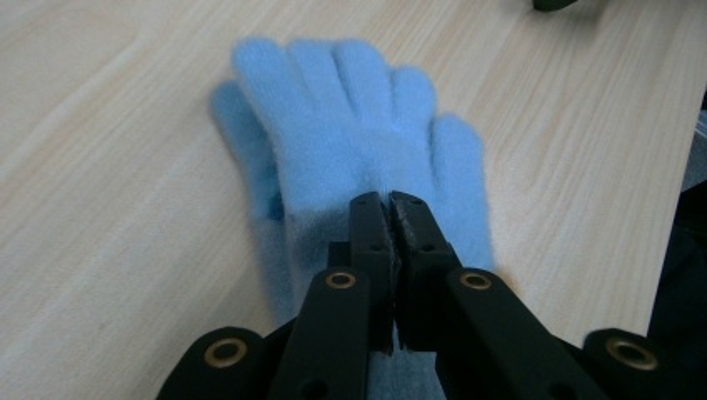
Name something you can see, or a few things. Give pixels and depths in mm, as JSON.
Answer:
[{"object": "fluffy light-blue glove", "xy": [350, 132], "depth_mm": 118}]

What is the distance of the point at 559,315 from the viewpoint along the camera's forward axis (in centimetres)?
13.9

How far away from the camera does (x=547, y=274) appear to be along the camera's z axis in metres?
0.143

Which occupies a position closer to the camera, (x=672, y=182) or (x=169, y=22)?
(x=169, y=22)

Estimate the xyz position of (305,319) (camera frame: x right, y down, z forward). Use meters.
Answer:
(-0.008, 0.020, 0.061)

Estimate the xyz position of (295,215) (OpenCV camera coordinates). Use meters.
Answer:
(-0.016, 0.004, 0.098)

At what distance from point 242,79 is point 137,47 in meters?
0.058

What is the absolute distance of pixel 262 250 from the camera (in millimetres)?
109

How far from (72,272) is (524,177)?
168 millimetres

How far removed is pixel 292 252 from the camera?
9.8cm

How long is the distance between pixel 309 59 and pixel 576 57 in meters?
0.136

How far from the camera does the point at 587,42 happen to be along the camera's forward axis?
183 mm

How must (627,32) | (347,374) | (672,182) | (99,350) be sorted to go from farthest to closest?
(627,32) → (672,182) → (99,350) → (347,374)

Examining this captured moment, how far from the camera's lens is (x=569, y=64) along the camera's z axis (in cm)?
17.6

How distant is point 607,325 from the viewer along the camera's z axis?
14.2cm

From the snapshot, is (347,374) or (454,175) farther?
(454,175)

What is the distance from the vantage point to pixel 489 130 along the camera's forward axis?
0.512 feet

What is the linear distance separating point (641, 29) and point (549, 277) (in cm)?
15.4
